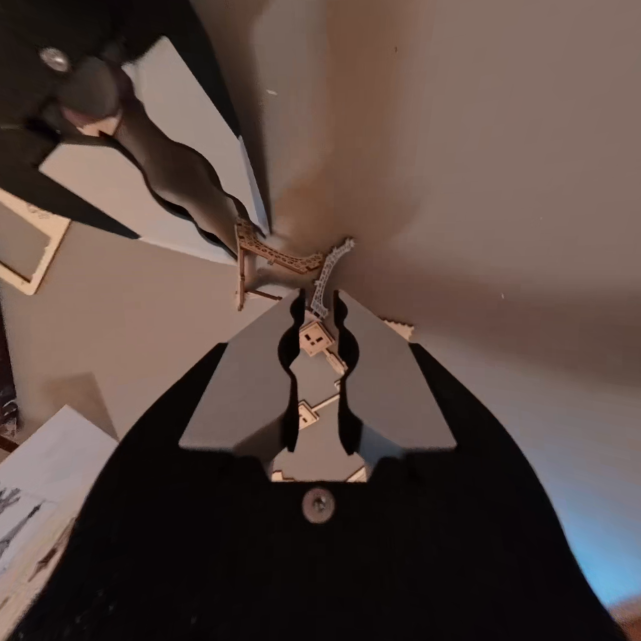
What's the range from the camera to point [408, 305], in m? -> Its depth is about 0.21 m.
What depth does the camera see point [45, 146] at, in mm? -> 96 mm.
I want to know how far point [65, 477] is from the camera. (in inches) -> 9 in or so.
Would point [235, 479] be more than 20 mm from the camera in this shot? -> Yes.
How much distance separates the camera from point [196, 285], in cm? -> I'd say 21 cm.
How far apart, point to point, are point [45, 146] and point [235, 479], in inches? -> Best guess: 5 in.
